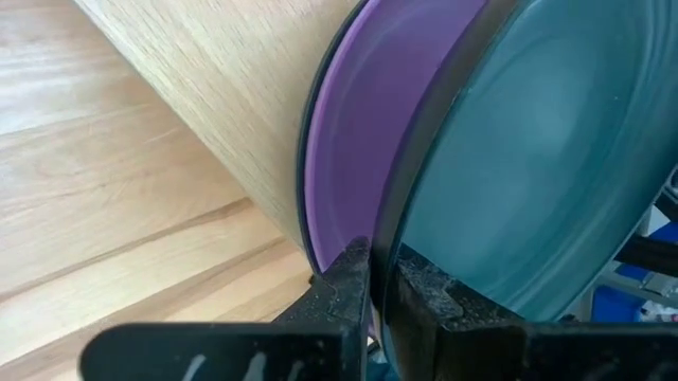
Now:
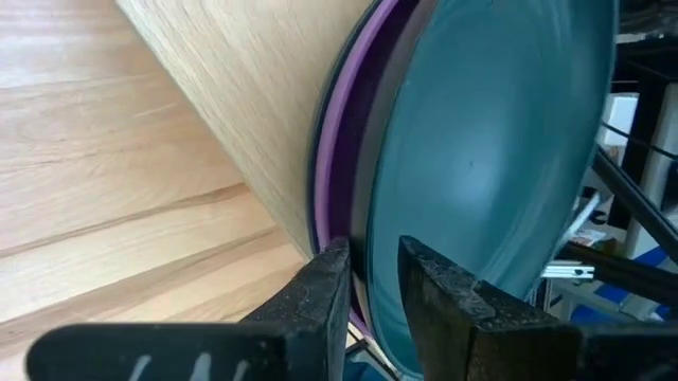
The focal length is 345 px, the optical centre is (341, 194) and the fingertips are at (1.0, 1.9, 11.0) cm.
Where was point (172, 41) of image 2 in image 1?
[171, 79]
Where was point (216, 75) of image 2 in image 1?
[213, 104]
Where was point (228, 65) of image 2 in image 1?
[223, 93]
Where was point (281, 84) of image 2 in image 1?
[273, 103]
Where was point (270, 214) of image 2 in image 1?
[275, 225]
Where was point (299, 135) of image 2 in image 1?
[292, 148]
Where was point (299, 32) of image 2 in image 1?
[285, 53]
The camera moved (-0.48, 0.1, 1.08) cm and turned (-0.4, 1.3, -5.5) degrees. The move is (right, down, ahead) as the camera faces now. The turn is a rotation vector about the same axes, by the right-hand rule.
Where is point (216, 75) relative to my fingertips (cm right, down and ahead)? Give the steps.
In image 1: (213, 104)
Lens distortion: small
With the camera's turn undone = (213, 104) rotated by (0.4, -1.3, 5.5) degrees = (213, 88)
Disparity in y = 88 - 75 = 13 px
Pixels from centre = 88 - 194 = -106 px
Depth = (focal length × move down - pixels from centre × move ahead) / disparity = (345 × 0.1 - (-106) × 1.08) / 13 = (34.5 - (-114.48)) / 13 = 148.98 / 13 = 11.5 cm
Right of the camera = (x - centre x) × depth / focal length = (216 - 341) × 11.5 / 345 = -4.2 cm
Down from the camera = (y - centre y) × depth / focal length = (75 - 194) × 11.5 / 345 = -4.0 cm
Offset = (right, down, depth) - fingertips = (-4.2, -4.0, 11.5) - (1.0, 1.9, 11.0) = (-5.2, -5.9, 0.5) cm
Is that point where the fingertips would close? no
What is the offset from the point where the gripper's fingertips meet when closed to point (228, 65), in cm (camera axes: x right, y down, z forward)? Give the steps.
In image 1: (223, 93)
Lens distortion: small, but the point shifts too little to triangulate reliably
Estimated depth ≈ 12.3 cm
Right of the camera = (x - centre x) × depth / focal length = (228 - 341) × 12.3 / 345 = -4.0 cm
Down from the camera = (y - centre y) × depth / focal length = (65 - 194) × 12.3 / 345 = -4.6 cm
Offset = (right, down, depth) - fingertips = (-4.0, -4.6, 12.3) - (1.0, 1.9, 11.0) = (-5.0, -6.5, 1.3) cm
Is that point where the fingertips would close? no
